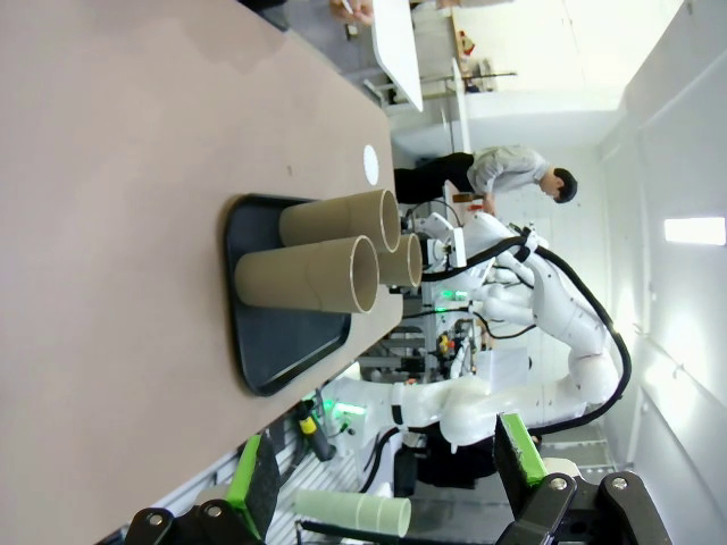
Relative to the camera, pixel (690, 287) sits at a depth of 2.629 meters.
The depth at pixel (341, 273) is 0.417 meters.
Pixel (182, 407) has a depth from the camera of 0.398 meters.
The range from the camera to pixel (623, 502) is 0.080 meters.
Of pixel (139, 246) and pixel (584, 42), the one nearer the lens is pixel (139, 246).
Seen from the camera, pixel (441, 18) lies at a depth of 3.388 meters.
